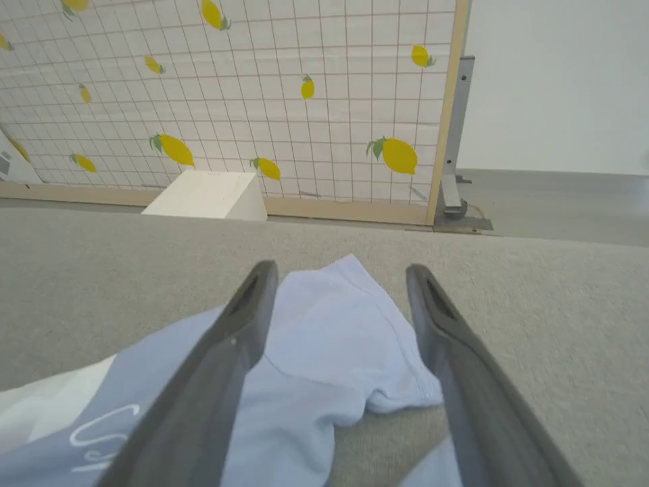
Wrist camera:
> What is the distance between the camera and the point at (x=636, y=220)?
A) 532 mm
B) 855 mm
B) 855 mm
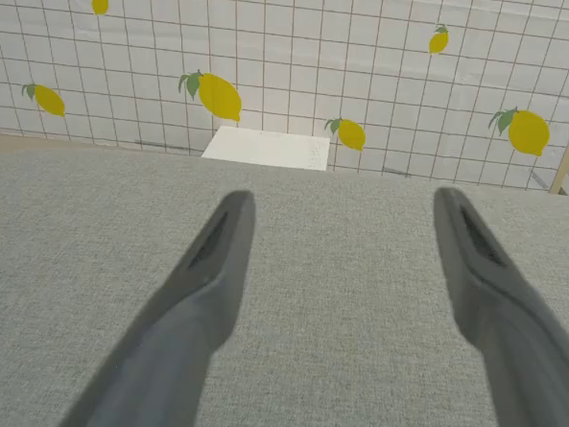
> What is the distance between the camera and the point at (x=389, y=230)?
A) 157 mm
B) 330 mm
B) 330 mm
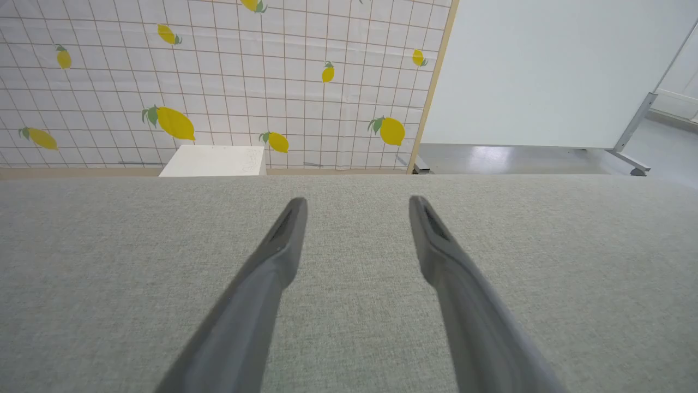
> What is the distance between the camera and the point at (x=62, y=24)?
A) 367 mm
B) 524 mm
B) 524 mm
